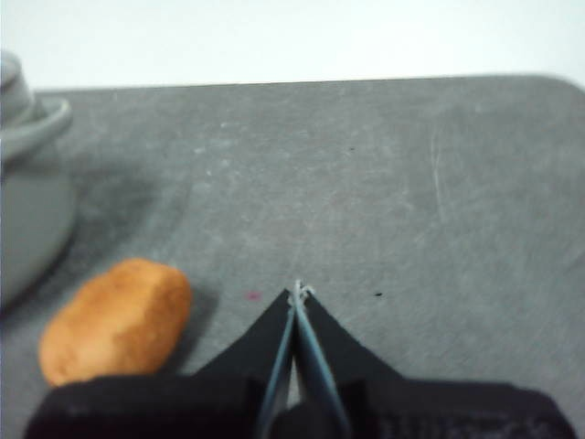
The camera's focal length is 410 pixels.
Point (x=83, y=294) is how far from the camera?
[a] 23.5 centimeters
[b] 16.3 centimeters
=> a
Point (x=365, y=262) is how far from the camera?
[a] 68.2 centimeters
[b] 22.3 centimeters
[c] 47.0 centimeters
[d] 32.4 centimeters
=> d
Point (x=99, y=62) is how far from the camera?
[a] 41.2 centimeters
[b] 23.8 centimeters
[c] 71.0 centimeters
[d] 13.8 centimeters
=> c
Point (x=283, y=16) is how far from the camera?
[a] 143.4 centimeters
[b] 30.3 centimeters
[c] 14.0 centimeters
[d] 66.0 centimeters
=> d
